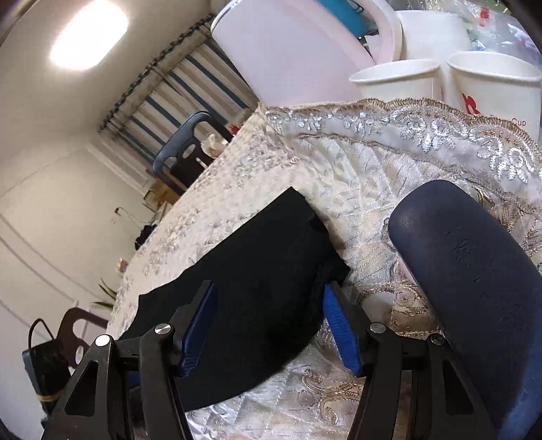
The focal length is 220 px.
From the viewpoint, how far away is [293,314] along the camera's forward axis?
0.433 feet

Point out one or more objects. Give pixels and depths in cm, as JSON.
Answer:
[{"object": "pants", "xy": [262, 276], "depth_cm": 16.8}]

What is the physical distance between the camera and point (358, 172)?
0.171 metres

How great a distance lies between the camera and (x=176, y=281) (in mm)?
271

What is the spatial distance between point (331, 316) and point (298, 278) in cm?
4.9

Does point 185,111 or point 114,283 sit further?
point 185,111

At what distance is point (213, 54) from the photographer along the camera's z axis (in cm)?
308.6

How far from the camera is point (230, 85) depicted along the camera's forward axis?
11.566ft

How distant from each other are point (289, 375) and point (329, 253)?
8.7 cm

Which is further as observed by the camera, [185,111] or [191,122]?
[185,111]

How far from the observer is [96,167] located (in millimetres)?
2482

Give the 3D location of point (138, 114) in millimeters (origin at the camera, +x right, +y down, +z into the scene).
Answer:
(-2500, -2054, 3236)

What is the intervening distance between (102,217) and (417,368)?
2.873 m

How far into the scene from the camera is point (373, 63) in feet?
0.493

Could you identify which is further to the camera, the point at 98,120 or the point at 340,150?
the point at 98,120

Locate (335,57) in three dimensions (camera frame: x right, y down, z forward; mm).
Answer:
(55, -139, 141)

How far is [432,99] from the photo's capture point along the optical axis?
0.260 feet

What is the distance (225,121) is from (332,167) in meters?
4.176
